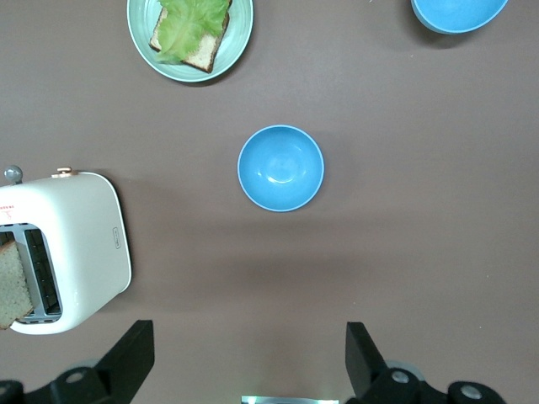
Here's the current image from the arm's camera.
Prompt: How much is the width of the blue bowl @ x=280, y=162? Use millimetres.
Response: 135

Prompt: How far off is the blue bowl @ x=280, y=162 from whoever took this picture? Use millimetres.
Response: 544

